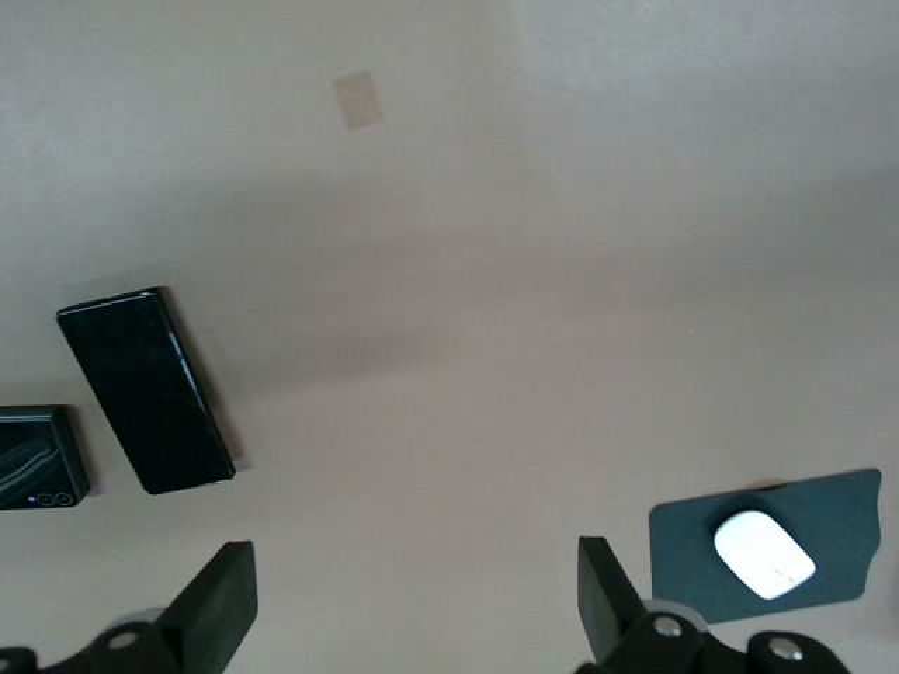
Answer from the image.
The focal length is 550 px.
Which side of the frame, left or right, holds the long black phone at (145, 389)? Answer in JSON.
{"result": "left"}

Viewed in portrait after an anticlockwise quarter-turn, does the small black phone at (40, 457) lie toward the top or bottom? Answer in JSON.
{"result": "bottom"}

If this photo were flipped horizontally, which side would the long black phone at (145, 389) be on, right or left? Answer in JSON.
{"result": "right"}

